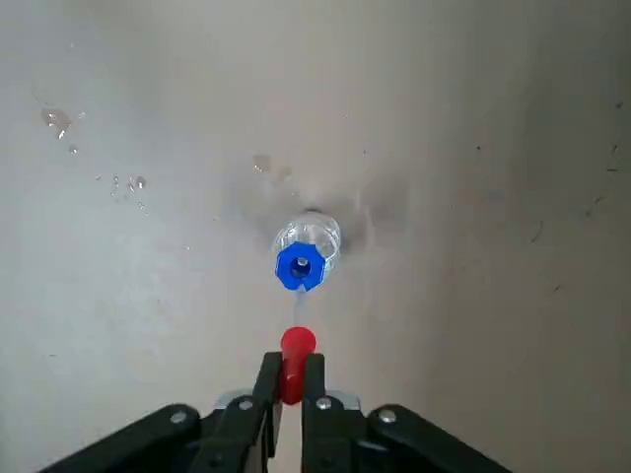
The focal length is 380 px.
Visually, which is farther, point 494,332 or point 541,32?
point 494,332

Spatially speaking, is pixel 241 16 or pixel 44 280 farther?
pixel 44 280

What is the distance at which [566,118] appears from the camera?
333mm

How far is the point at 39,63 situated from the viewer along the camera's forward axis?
14.29 inches

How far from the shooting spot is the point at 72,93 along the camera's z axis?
1.200 feet

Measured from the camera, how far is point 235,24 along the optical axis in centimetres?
34.1

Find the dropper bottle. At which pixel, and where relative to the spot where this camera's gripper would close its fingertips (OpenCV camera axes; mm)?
(307, 251), offset (2, -45, 117)

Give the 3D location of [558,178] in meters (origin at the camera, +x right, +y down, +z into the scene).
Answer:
(0.220, -0.054, 0.344)

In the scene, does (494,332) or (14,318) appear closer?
(494,332)

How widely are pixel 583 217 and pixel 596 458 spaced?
257 millimetres

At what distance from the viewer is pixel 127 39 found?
0.352m

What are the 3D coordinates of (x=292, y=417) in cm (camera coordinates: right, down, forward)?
(-2.7, 19.6, 41.6)

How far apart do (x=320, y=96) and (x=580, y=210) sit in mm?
260

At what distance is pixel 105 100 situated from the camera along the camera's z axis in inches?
14.34

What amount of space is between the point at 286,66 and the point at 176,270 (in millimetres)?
227

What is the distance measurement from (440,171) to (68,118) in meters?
0.362

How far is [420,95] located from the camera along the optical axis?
34.0cm

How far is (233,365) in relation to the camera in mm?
409
